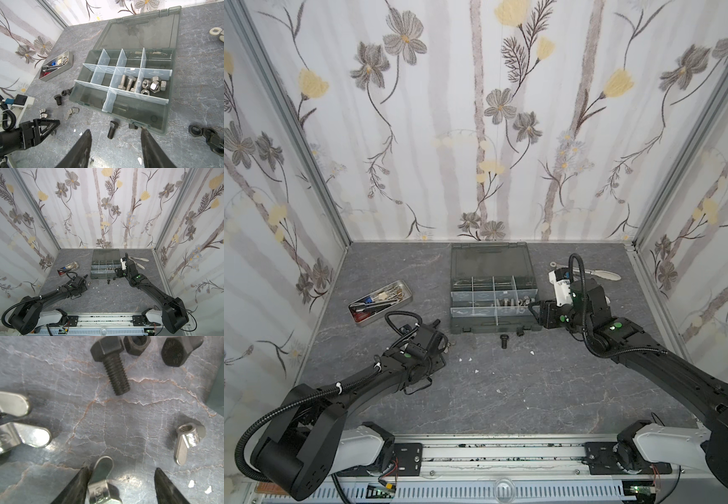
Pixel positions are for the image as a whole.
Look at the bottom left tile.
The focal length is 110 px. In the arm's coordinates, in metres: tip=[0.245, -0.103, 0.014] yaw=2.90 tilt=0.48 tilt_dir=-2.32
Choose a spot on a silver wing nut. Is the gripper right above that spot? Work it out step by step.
Silver wing nut: at (102, 487)
Where the gripper would land: (116, 466)
Offset right in the image: about -0.015 m
Offset up in the image: about -0.010 m
Image right, in the arm's axes = (cos(yaw), sin(yaw)) = (cos(2.90), sin(2.90)) = (-0.971, 0.239)
Image up, in the arm's axes = (-sin(yaw), cos(yaw)) = (-0.239, -0.971)
Move = offset right * image right + offset up * image up = -0.015 * (-0.971, 0.239) + (-0.010) * (-0.239, -0.971) = (0.017, 0.006) m
Goal = tip + move = (0.245, -0.103) + (0.017, 0.006) = (0.262, -0.097) m
Length of the move = sqrt(0.017^2 + 0.006^2) = 0.018 m
Lined up (within 0.02 m)? 0.018 < 0.02, so yes
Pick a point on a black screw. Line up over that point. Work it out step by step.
Black screw: at (112, 365)
Where the gripper would land: (116, 466)
Offset right in the image: about -0.007 m
Offset up in the image: about 0.084 m
Image right, in the arm's axes = (cos(yaw), sin(yaw)) = (cos(2.90), sin(2.90)) = (-0.971, 0.239)
Image up, in the arm's axes = (-sin(yaw), cos(yaw)) = (-0.239, -0.971)
Move = offset right * image right + offset up * image up = -0.007 * (-0.971, 0.239) + 0.084 * (-0.239, -0.971) = (-0.013, -0.083) m
Goal = tip + move = (0.245, -0.103) + (-0.013, -0.083) = (0.232, -0.186) m
Length of the move = sqrt((-0.013)^2 + (-0.083)^2) = 0.084 m
Already lined up (within 0.02 m)? 0.084 >= 0.02, so no
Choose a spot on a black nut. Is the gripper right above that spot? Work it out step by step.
Black nut: at (136, 339)
Where the gripper would land: (116, 466)
Offset right in the image: about 0.018 m
Offset up in the image: about 0.112 m
Image right, in the arm's axes = (cos(yaw), sin(yaw)) = (cos(2.90), sin(2.90)) = (-0.971, 0.239)
Image up, in the arm's axes = (-sin(yaw), cos(yaw)) = (-0.239, -0.971)
Move = offset right * image right + offset up * image up = 0.018 * (-0.971, 0.239) + 0.112 * (-0.239, -0.971) = (-0.044, -0.104) m
Goal = tip + move = (0.245, -0.103) + (-0.044, -0.104) = (0.201, -0.207) m
Length of the move = sqrt((-0.044)^2 + (-0.104)^2) = 0.113 m
Lined up (within 0.02 m)? 0.113 >= 0.02, so no
